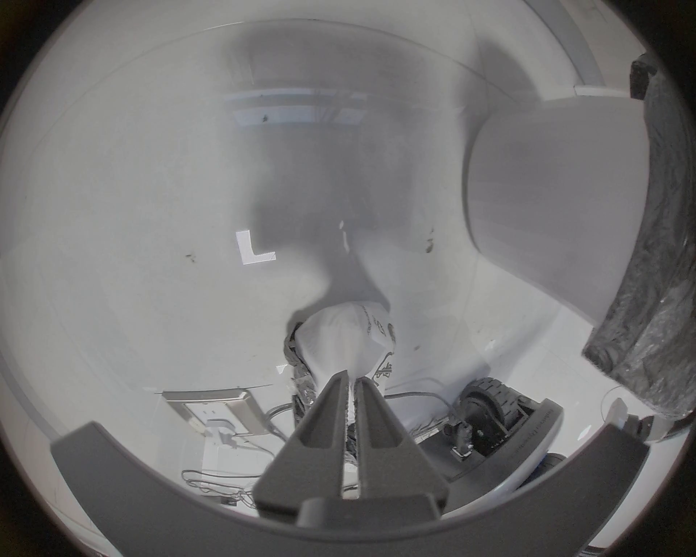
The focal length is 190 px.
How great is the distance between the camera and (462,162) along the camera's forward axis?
0.140m

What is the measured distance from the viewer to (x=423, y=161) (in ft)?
0.426

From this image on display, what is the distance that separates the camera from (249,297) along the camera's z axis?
0.133 m

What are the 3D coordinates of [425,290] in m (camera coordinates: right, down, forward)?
(0.081, 0.013, 0.185)

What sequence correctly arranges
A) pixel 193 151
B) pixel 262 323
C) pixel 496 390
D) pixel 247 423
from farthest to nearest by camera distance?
pixel 496 390 > pixel 247 423 > pixel 262 323 > pixel 193 151

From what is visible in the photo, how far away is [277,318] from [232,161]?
0.392 feet

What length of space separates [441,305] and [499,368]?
458 mm

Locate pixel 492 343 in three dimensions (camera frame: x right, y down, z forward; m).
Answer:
(0.302, 0.136, 0.319)

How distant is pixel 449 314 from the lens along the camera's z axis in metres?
0.217

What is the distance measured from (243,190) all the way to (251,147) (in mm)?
28

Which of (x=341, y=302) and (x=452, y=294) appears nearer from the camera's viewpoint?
(x=341, y=302)

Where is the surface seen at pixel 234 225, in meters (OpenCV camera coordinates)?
(-0.075, -0.035, 0.110)

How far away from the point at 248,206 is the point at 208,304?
0.265 ft

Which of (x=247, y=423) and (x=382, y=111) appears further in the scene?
(x=247, y=423)

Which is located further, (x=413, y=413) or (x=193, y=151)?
(x=413, y=413)

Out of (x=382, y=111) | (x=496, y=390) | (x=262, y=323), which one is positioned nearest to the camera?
(x=382, y=111)

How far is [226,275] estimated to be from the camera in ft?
0.395

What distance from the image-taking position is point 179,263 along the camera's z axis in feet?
0.346

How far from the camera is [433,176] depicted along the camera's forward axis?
5.43 inches

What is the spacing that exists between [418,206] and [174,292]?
0.674ft

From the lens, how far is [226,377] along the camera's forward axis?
15.6 cm

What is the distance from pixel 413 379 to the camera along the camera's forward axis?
0.259m

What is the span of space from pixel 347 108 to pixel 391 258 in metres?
0.120
